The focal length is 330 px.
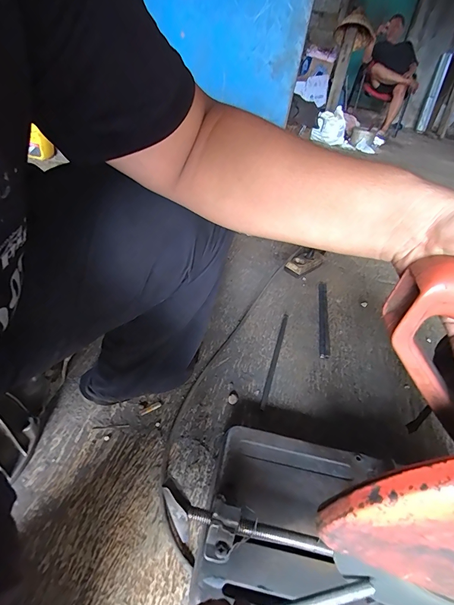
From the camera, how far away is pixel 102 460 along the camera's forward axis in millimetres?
562

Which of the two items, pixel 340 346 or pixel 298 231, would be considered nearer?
pixel 298 231

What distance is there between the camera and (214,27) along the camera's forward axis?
52.49 inches

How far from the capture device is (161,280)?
0.394m

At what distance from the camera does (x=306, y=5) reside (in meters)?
1.204

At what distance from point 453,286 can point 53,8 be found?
0.266 metres

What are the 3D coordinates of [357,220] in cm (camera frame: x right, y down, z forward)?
(9.2, -5.8, 23.3)

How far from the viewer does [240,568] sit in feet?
1.362

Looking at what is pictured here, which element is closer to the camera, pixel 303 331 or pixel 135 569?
pixel 135 569

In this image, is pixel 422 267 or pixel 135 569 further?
pixel 135 569

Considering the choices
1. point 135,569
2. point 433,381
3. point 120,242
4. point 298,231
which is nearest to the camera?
point 433,381

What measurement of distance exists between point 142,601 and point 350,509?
0.390m

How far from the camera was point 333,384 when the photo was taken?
2.436 ft

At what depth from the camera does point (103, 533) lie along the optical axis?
0.485 metres

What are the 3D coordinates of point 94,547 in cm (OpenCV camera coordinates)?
(-18.8, 34.9, 47.1)

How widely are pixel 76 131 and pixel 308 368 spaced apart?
66.9cm

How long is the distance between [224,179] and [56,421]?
21.56 inches

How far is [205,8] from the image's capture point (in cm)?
132.5

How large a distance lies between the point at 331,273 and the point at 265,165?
845 mm

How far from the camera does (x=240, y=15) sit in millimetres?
1266

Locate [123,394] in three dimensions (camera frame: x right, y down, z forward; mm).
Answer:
(-176, 158, 566)

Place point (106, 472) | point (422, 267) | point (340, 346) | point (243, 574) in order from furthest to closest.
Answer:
point (340, 346) → point (106, 472) → point (243, 574) → point (422, 267)

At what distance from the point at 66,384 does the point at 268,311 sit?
516 mm
